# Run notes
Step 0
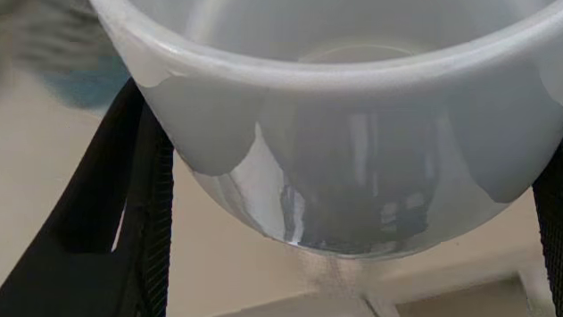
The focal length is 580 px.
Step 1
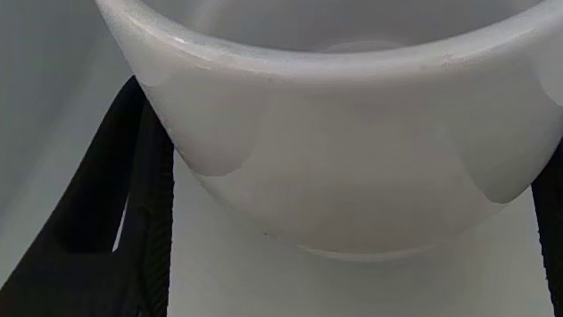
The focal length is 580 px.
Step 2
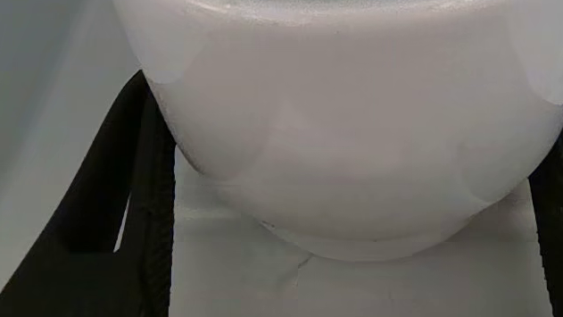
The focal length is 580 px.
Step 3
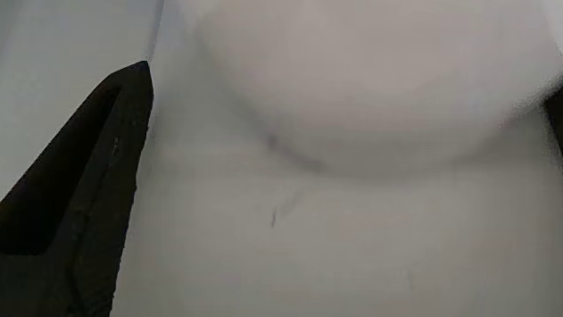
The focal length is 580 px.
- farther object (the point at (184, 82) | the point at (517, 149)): the point at (184, 82)
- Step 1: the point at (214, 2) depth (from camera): 0.12 m
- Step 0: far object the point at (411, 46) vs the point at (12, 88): the point at (12, 88)
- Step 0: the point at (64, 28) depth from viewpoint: 0.47 m
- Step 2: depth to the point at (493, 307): 0.11 m
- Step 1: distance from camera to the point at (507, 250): 0.14 m
